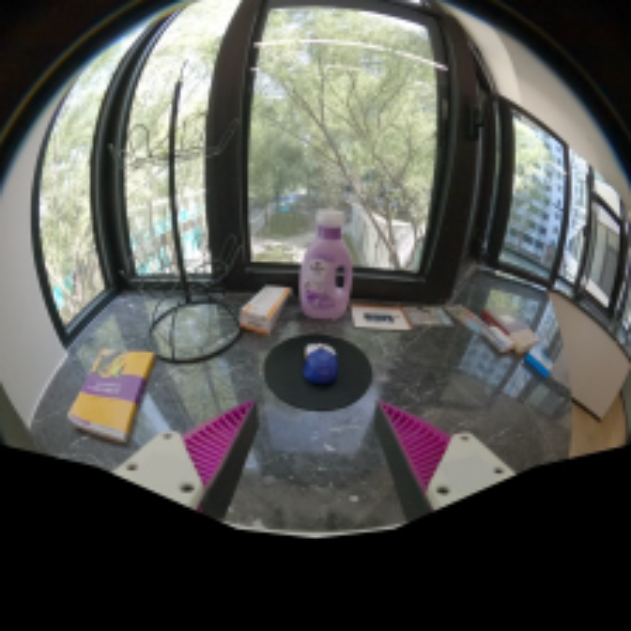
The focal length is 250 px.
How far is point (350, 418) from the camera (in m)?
0.39
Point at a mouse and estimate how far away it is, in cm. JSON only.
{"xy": [319, 359], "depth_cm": 44.1}
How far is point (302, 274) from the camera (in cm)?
59.8
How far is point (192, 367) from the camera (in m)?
0.46
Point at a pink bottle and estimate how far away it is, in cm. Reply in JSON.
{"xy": [319, 297], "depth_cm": 60.5}
